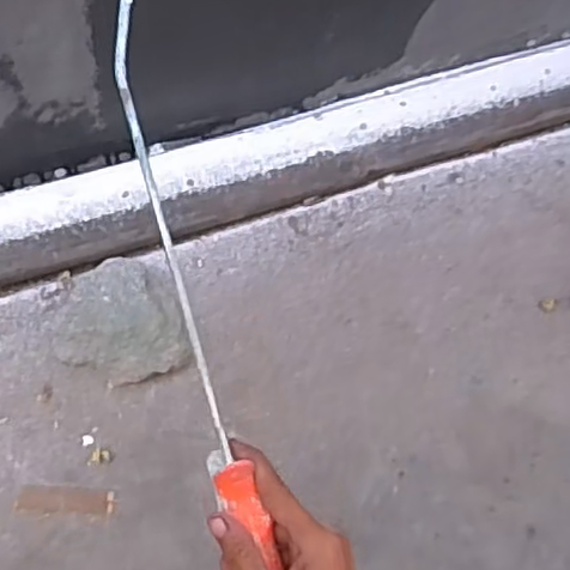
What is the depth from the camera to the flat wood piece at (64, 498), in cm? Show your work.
Edge pixels: (16, 498), (114, 503)
Physical size across the view ≈ 8.8 cm
Size in pixels = √((114 − 16)² + (503 − 498)²) = 98 px
Focal length ≈ 780 px
Depth = focal length × physical size / size in pixels = 780 × 8.8 / 98 = 70.0 cm
